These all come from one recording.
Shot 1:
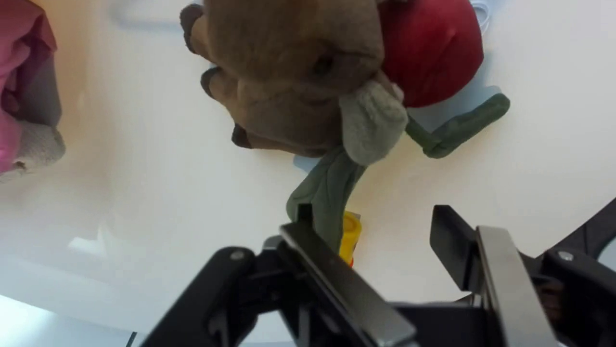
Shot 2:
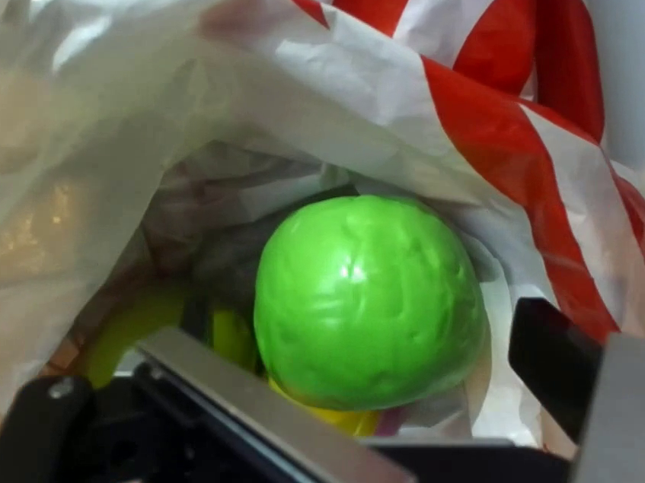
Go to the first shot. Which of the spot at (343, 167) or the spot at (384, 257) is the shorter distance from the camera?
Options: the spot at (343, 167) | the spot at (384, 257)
the spot at (343, 167)

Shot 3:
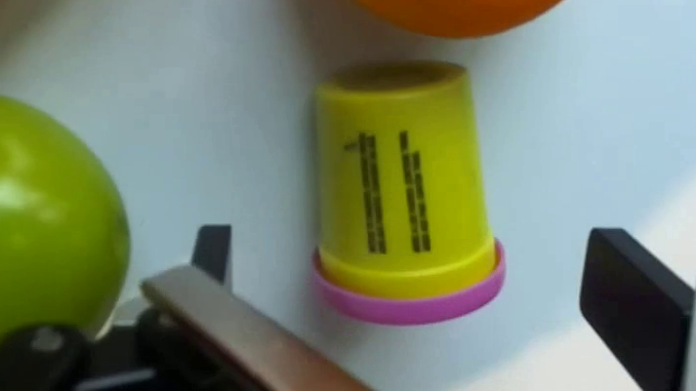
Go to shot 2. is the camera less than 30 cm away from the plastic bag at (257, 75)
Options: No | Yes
Yes

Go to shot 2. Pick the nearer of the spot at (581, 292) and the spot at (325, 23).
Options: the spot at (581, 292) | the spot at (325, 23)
the spot at (325, 23)

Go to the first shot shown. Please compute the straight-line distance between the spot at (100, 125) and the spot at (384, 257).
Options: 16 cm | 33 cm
33 cm

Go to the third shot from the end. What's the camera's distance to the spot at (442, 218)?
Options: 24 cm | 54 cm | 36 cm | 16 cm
16 cm

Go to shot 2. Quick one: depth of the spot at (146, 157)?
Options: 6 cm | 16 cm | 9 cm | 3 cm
16 cm

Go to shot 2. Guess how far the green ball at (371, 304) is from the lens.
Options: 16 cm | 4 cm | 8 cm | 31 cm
16 cm

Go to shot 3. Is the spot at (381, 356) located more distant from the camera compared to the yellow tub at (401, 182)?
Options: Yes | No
Yes

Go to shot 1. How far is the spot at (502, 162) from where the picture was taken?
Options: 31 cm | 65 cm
31 cm

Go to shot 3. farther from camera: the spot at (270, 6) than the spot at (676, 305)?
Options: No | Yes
Yes

